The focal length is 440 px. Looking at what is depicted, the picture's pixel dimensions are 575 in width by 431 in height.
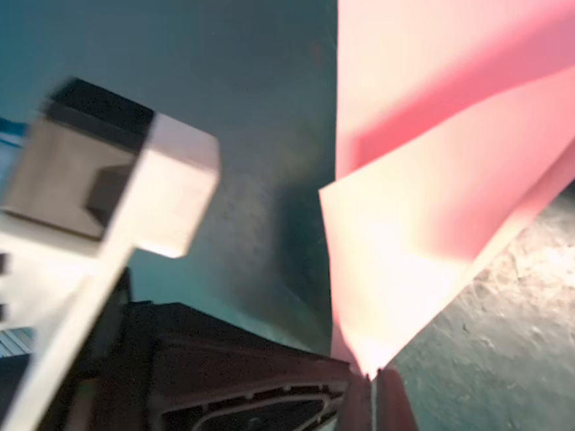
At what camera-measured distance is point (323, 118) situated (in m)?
0.153

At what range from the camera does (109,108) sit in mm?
118

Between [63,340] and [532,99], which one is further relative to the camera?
[63,340]

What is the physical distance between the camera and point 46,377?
0.136 metres

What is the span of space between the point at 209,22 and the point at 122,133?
0.082 meters

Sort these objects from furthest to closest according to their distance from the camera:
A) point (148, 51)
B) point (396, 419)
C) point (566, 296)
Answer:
point (148, 51), point (566, 296), point (396, 419)

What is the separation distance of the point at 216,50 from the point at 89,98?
0.255 feet

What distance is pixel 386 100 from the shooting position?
12.8cm

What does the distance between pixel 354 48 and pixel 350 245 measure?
6.3 centimetres

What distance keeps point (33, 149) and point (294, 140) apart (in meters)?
0.082

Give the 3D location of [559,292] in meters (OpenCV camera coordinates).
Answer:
(0.076, 0.020, 0.115)

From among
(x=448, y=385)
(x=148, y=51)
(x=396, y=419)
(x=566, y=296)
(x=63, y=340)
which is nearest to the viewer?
(x=396, y=419)

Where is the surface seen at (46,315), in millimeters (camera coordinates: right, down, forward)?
(-66, 25, 143)

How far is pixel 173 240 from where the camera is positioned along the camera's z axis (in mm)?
132

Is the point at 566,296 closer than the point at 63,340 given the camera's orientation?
Yes

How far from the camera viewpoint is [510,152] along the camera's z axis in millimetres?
107

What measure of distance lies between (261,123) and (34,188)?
82 mm

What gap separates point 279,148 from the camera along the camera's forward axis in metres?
0.176

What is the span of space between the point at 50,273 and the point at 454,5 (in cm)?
12.7

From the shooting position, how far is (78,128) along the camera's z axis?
11.6 centimetres

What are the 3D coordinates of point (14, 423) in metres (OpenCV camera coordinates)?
(-0.068, 0.048, 0.136)

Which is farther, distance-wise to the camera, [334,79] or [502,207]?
[334,79]

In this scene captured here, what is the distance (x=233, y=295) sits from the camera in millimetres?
240
